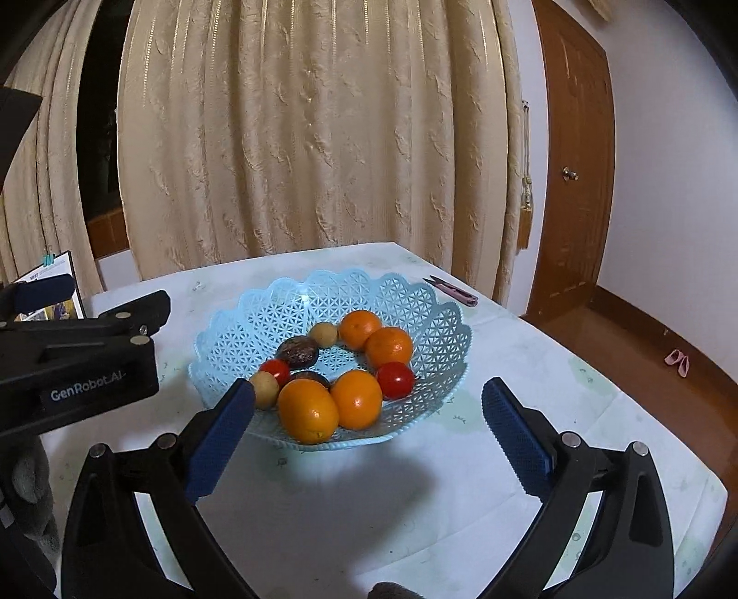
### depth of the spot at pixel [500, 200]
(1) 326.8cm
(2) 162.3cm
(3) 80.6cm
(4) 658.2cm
3

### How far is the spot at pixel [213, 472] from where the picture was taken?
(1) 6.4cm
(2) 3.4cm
1

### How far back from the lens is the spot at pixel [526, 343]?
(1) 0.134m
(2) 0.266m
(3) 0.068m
2

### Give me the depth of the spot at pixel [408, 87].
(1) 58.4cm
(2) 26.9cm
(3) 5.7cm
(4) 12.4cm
1

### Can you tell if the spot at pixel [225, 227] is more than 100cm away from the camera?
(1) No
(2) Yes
1

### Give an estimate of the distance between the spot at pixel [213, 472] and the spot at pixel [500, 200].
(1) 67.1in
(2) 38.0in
2

